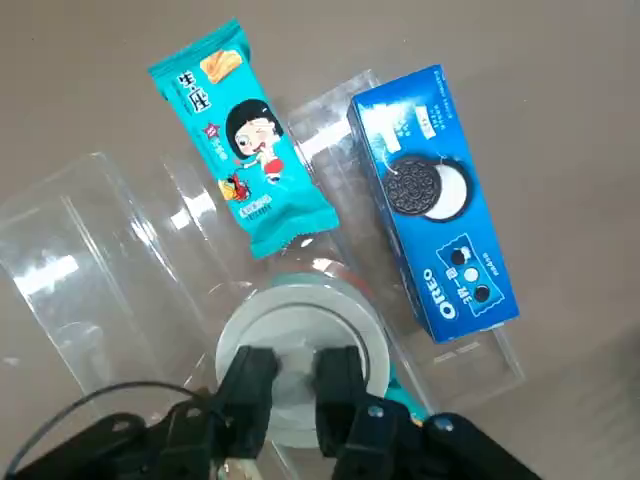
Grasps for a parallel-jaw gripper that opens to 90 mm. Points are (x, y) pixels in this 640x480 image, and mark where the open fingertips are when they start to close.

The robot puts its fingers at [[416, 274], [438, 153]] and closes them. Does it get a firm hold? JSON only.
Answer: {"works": false, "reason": "too_narrow"}

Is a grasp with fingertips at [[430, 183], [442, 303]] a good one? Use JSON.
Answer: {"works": false, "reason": "too_narrow"}

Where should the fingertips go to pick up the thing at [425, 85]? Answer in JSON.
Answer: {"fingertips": [[368, 231], [486, 197]]}

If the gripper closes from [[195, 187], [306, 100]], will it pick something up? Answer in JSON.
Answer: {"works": true}

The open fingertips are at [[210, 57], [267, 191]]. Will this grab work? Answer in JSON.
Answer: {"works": false, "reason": "too_narrow"}

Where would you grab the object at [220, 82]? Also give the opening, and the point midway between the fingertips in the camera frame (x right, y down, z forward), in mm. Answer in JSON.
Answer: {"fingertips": [[203, 177], [303, 124]], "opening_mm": 69, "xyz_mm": [-43, -57, 236]}

